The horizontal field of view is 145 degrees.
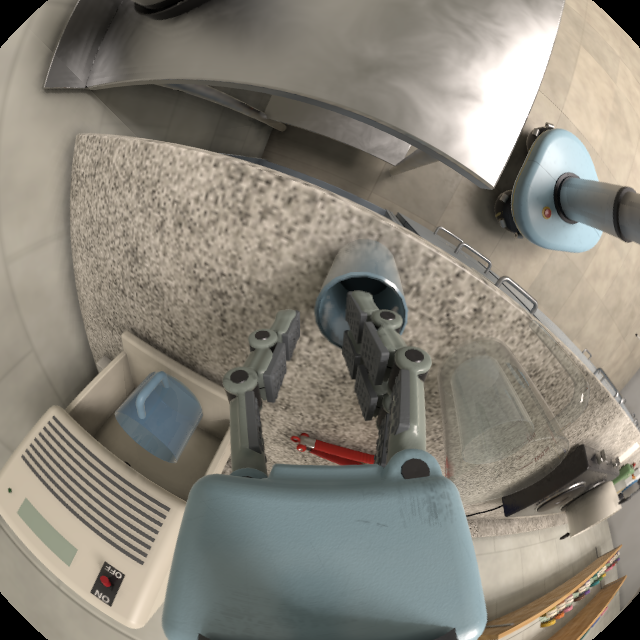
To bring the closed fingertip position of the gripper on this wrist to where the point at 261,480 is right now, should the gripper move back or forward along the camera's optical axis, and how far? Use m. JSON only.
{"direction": "back", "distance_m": 0.095}

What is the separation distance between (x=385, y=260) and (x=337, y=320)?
0.190 feet

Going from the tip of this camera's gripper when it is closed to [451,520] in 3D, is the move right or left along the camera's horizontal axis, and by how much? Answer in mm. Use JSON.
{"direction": "right", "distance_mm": 27}

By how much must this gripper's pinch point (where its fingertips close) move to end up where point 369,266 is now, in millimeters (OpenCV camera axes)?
(29, -39, 6)

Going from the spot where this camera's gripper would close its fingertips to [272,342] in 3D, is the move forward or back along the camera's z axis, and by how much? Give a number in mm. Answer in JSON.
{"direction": "back", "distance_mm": 26}

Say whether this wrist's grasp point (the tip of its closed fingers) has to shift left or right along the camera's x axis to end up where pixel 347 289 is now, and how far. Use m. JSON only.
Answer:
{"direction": "right", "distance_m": 0.025}

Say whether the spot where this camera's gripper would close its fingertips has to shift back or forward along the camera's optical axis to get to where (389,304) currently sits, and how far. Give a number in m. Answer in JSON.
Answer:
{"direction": "forward", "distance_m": 0.057}

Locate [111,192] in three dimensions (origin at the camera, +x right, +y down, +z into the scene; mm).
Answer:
(-284, -174, 231)

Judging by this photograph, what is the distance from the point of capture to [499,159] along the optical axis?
5.97 inches

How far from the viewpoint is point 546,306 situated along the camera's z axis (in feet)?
3.209

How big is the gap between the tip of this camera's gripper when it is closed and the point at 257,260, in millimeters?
140

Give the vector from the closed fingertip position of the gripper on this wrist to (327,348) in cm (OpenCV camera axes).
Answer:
(0.7, 2.6, 14.4)

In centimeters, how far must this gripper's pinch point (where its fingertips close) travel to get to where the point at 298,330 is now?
1.4

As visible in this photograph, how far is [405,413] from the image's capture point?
70mm

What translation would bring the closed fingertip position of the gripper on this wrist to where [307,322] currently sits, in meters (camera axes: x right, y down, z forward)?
(-0.015, -0.004, 0.131)

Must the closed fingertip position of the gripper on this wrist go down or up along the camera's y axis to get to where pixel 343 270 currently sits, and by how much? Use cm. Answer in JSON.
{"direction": "up", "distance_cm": 3.7}

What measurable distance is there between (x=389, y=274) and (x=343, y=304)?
7.1 centimetres

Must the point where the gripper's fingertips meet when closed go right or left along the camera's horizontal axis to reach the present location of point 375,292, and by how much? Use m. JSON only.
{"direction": "right", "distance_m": 0.052}

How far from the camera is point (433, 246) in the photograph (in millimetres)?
215

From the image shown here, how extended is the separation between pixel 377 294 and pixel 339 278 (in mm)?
103
